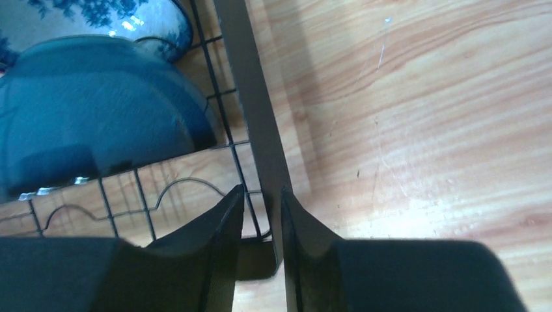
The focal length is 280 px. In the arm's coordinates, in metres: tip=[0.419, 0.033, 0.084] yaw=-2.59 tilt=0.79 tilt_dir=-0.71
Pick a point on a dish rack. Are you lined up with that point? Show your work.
Dish rack: at (25, 221)
Going straight down, the gripper lands at: (286, 173)
Offset right in the image ≈ -0.295 m
Offset up in the image ≈ -0.073 m
Image right, in the arm's axes = (cos(yaw), sin(yaw)) = (cos(-2.59), sin(-2.59)) = (-0.852, -0.524)
Image up, in the arm's axes = (-sin(yaw), cos(yaw)) = (0.524, -0.852)
Move = offset right × image right + offset up × image up = -0.295 × (-0.852, -0.524) + (-0.073) × (0.524, -0.852) = (0.213, 0.217) m
Target = tip + move = (0.419, 0.033) + (0.213, 0.217) = (0.632, 0.250) m
Distance to move = √(0.213² + 0.217²) = 0.304 m
Lined up (within 0.02 m)? 0.304 ≥ 0.02, so no
